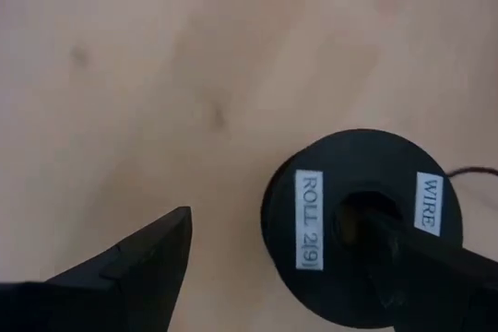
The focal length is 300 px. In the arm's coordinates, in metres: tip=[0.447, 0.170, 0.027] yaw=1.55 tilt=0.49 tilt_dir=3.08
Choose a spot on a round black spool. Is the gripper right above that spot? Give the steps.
Round black spool: pixel (357, 166)
Spot straight below the gripper: (275, 220)
Gap right in the image ≈ 0.024 m
Gap up in the image ≈ 0.017 m
Image right, in the arm's axes = (cos(yaw), sin(yaw)) = (cos(1.55), sin(1.55)) = (0.021, 1.000)
Image up, in the arm's axes = (-sin(yaw), cos(yaw)) = (-1.000, 0.021)
Move = gap right * image right + gap up * image up = 0.024 * (0.021, 1.000) + 0.017 * (-1.000, 0.021) = (-0.016, 0.024) m
Target = tip + move = (0.447, 0.170) + (-0.016, 0.024) = (0.431, 0.194) m
Length of the move = sqrt((-0.016)^2 + 0.024^2) = 0.029 m
Lined up (within 0.02 m)? 0.029 >= 0.02, so no
